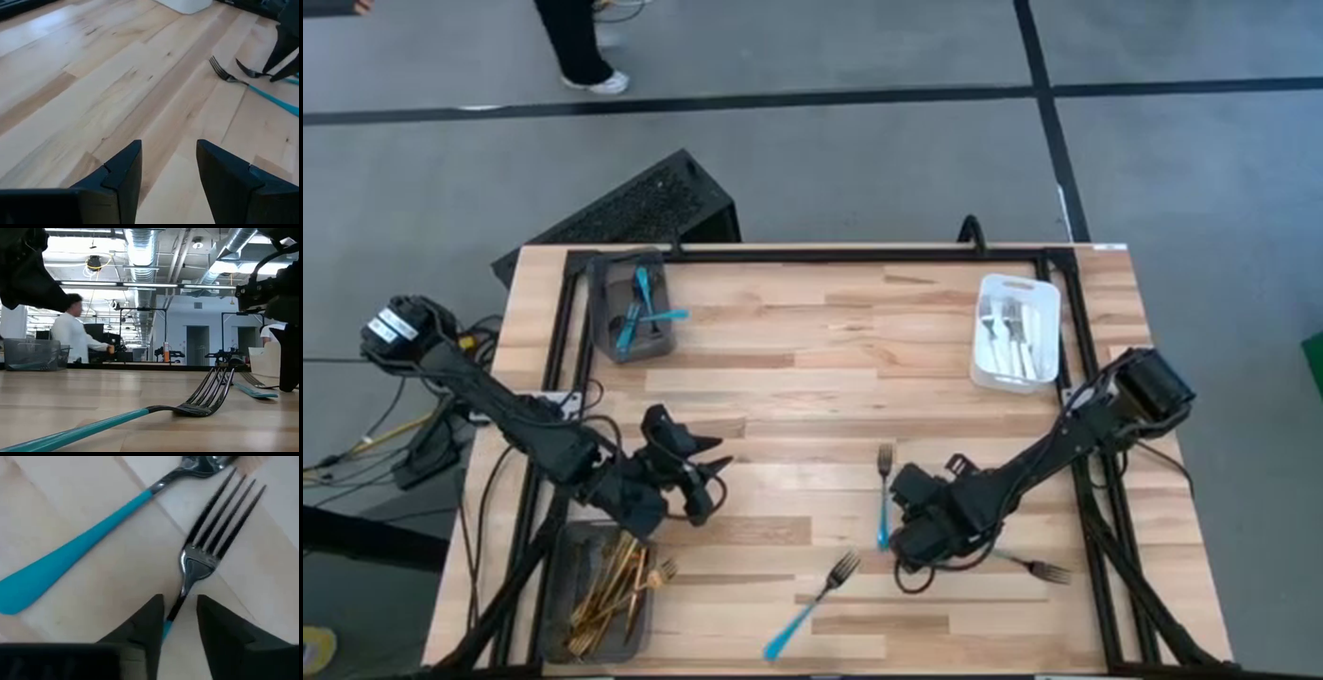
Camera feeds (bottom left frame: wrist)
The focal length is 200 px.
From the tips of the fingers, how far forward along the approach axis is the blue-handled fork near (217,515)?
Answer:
Roughly 1.3 cm.
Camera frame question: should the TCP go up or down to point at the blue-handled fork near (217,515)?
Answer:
Looks like up.
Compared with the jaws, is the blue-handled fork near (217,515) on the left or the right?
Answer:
Going by the photo, right.
